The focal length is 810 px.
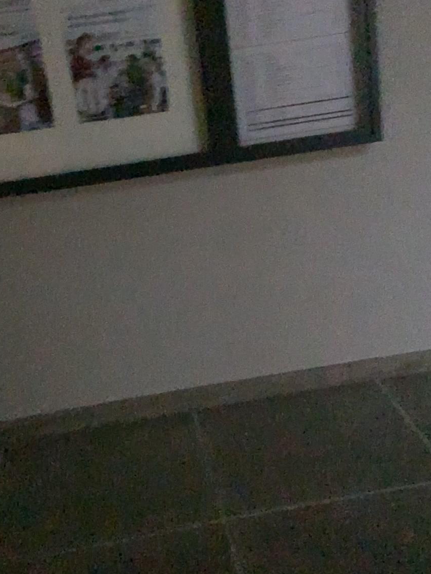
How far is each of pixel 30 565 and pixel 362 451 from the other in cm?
104

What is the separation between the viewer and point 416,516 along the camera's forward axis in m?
2.25

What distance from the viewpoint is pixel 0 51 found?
246 cm

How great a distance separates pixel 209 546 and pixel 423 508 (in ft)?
1.94

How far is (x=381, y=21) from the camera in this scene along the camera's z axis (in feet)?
8.59

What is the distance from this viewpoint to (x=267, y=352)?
9.68 feet

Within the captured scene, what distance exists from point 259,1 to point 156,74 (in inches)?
15.9

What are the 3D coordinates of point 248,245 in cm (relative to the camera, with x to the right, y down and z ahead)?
(11, -14, 281)

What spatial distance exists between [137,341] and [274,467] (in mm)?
663

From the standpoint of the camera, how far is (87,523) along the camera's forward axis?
2.36m

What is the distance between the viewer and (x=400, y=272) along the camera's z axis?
116 inches

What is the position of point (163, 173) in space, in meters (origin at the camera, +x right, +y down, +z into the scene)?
(-0.17, -0.38, 2.68)

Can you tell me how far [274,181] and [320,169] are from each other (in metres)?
0.16

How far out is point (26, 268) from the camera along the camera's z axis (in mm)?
2711

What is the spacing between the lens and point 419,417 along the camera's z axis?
2.71 metres

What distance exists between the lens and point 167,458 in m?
2.64

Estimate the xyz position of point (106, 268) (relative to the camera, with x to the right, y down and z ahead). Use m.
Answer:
(-0.37, -0.06, 2.76)
